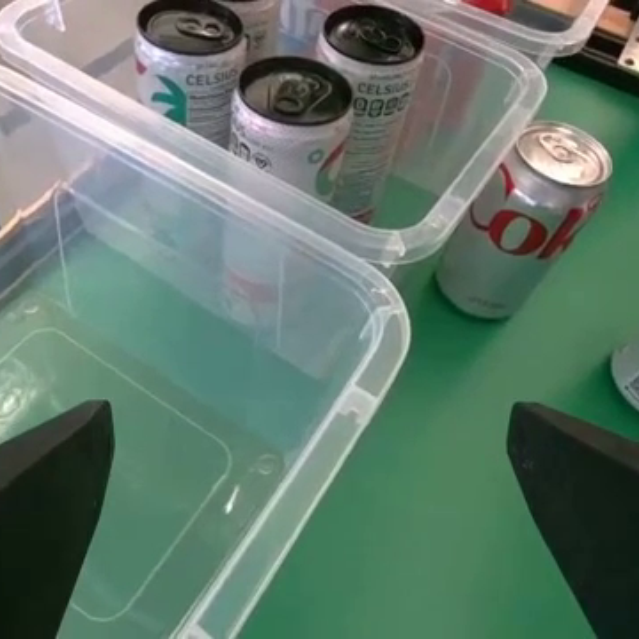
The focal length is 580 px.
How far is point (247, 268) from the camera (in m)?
0.250
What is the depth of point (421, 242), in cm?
23.5
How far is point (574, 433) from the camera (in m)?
0.089
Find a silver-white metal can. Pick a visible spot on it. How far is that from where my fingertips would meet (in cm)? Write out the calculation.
Where the fingertips would meet: pixel (315, 425), depth ≈ 11.0 cm
Silver-white metal can: pixel (295, 94), depth ≈ 26.7 cm
Ahead = object depth - fingertip depth = 26.7 - 11.0 = 15.7 cm
Right of the fingertips ≈ 0.5 cm
Down from the fingertips ≈ -12.6 cm
Straight-line distance = √(ahead² + right² + down²) = √(15.7² + 0.5² + (-12.6)²) = 20.1 cm
